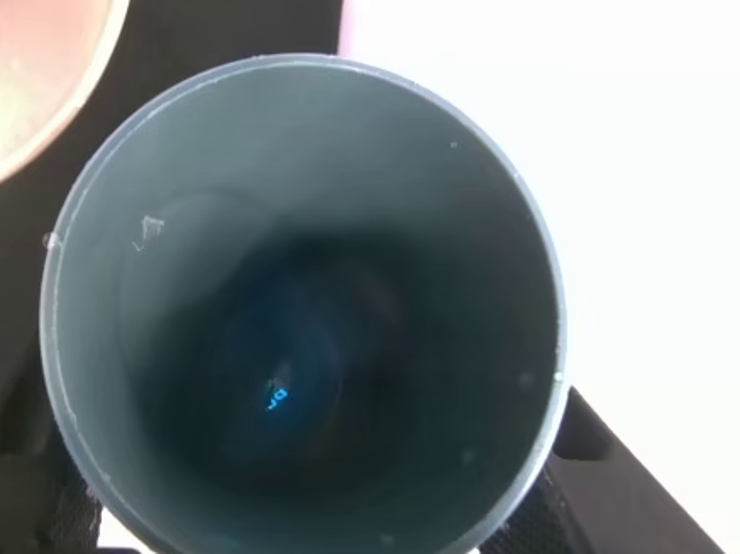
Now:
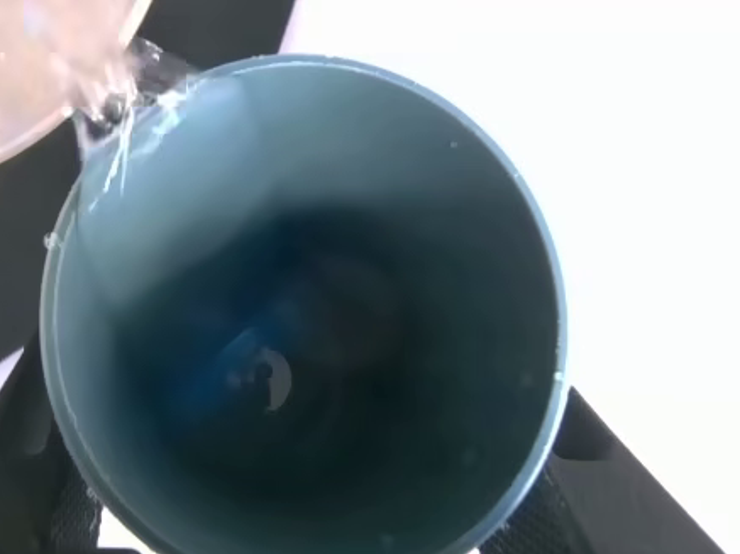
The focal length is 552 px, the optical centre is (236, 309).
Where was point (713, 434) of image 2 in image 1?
out of view
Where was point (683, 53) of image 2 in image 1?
out of view
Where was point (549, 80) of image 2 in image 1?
out of view
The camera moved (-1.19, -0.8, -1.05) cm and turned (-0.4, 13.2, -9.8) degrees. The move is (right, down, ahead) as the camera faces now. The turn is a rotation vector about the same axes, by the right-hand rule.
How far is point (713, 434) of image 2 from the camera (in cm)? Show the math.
In image 1: out of view, so can't triangulate
Depth ≈ 38.9 cm
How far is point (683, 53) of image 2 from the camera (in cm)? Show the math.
In image 1: out of view, so can't triangulate
Depth ≈ 38.1 cm
